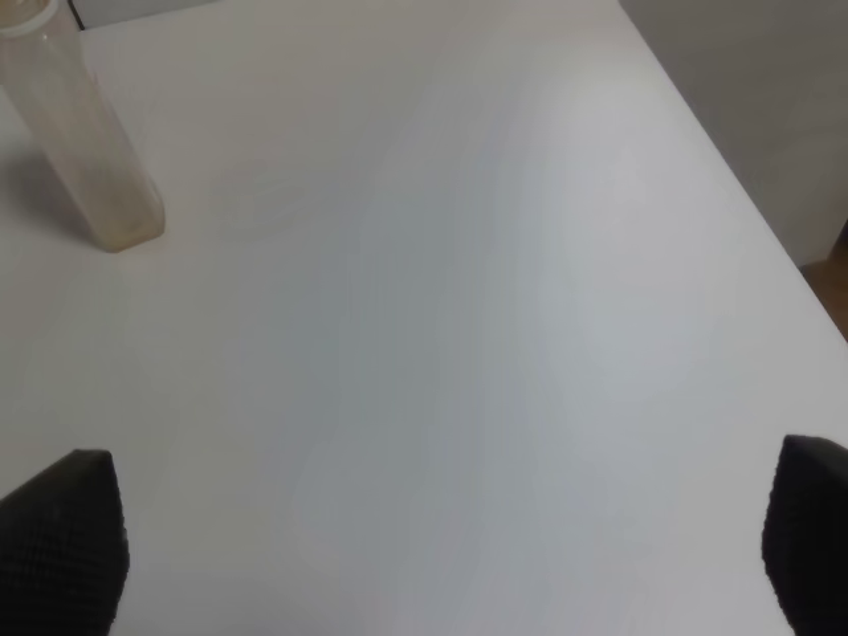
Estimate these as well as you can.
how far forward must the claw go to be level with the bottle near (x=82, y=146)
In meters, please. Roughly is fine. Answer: 0.34
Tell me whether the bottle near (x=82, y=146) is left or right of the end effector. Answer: left
